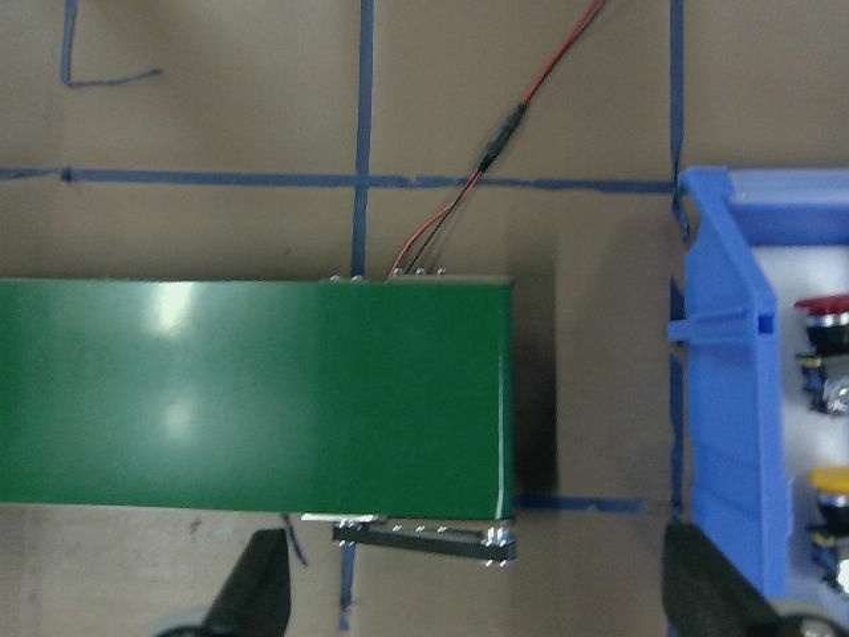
How far should the hand move laterally to line up with the yellow button? Tell me briefly.
25.0 cm to the right, more or less.
How far ahead along the tool axis is the yellow button from the TCP? Tell me briefly.
Looks like 23.5 cm.
